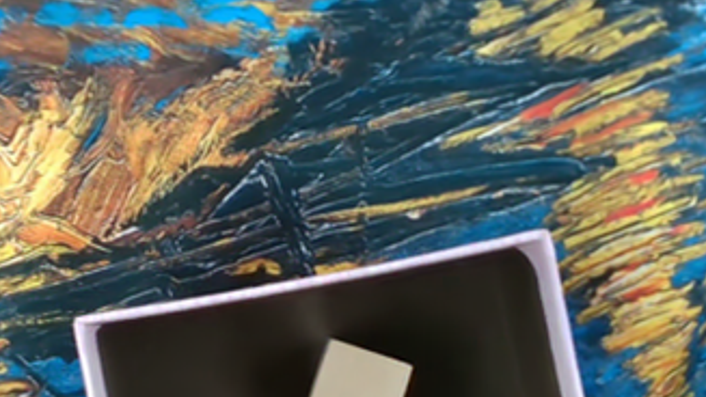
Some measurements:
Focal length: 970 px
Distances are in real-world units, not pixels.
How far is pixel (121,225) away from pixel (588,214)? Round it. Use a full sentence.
The distance separating pixel (121,225) and pixel (588,214) is roughly 17 cm.
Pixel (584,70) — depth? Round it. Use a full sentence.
Pixel (584,70) has a depth from the camera of 38 cm.
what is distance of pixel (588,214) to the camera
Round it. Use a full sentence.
The photo places pixel (588,214) at a depth of 37 cm.
